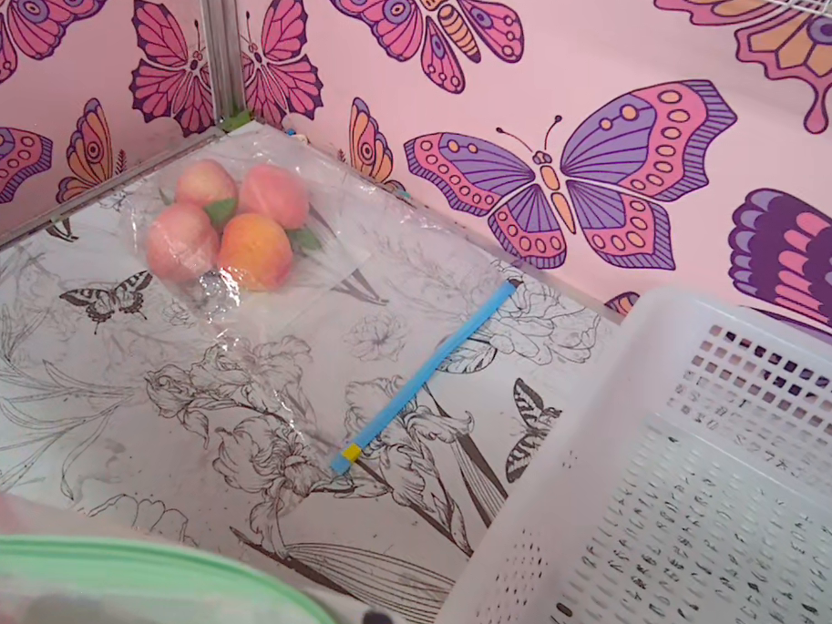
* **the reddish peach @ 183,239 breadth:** 2.6 inches
